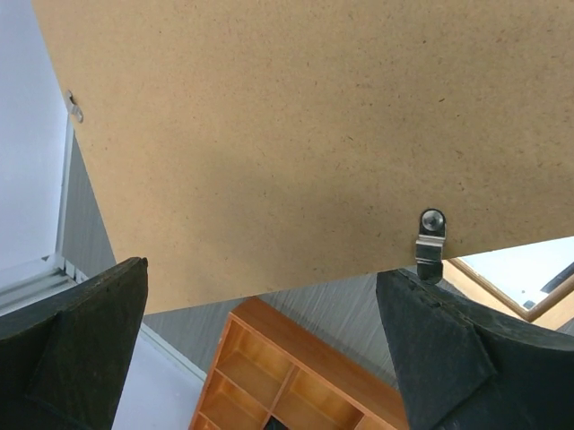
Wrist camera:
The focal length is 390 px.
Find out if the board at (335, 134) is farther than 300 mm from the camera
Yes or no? no
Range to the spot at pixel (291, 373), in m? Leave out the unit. 0.41
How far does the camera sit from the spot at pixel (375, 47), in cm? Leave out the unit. 11
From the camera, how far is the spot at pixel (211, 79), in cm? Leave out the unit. 15
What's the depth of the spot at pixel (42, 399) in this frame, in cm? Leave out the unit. 8
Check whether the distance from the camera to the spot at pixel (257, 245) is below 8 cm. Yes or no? no
